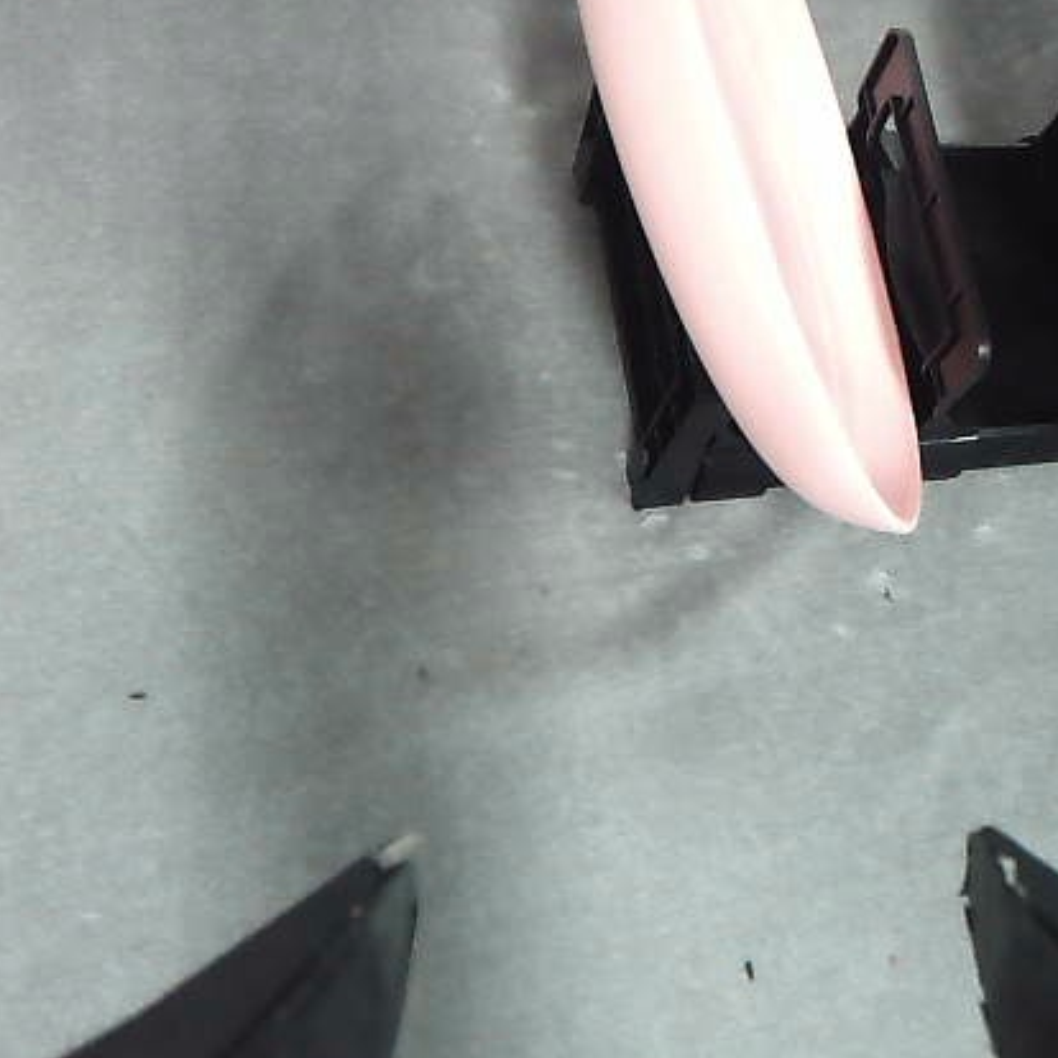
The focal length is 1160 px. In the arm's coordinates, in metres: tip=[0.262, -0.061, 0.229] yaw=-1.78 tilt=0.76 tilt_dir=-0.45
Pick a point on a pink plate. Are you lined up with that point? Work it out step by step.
Pink plate: pixel (752, 233)
Spot straight below the gripper: (535, 978)
Offset right in the picture ≈ 0.021 m
Offset up in the picture ≈ 0.122 m
Picture right, in the arm's axes = (cos(yaw), sin(yaw)) = (cos(-1.78), sin(-1.78)) = (-0.208, -0.978)
Picture up, in the arm's axes = (-sin(yaw), cos(yaw)) = (0.978, -0.208)
Move = offset right * picture right + offset up * picture up = 0.021 * (-0.208, -0.978) + 0.122 * (0.978, -0.208) = (0.115, -0.046) m
Target = tip + move = (0.262, -0.061) + (0.115, -0.046) = (0.377, -0.107) m
Distance to move = sqrt(0.115^2 + (-0.046)^2) = 0.124 m
Lined up (within 0.02 m)? 0.124 >= 0.02, so no
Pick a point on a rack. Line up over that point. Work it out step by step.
Rack: pixel (1008, 284)
Spot straight below the gripper: (535, 978)
Offset right in the picture ≈ 0.151 m
Offset up in the picture ≈ 0.226 m
Picture right, in the arm's axes = (cos(yaw), sin(yaw)) = (cos(-1.78), sin(-1.78)) = (-0.208, -0.978)
Picture up, in the arm's axes = (-sin(yaw), cos(yaw)) = (0.978, -0.208)
Move = offset right * picture right + offset up * picture up = 0.151 * (-0.208, -0.978) + 0.226 * (0.978, -0.208) = (0.190, -0.195) m
Target = tip + move = (0.262, -0.061) + (0.190, -0.195) = (0.452, -0.256) m
Distance to move = sqrt(0.190^2 + (-0.195)^2) = 0.272 m
Lined up before the move (within 0.02 m)? 0.272 >= 0.02, so no
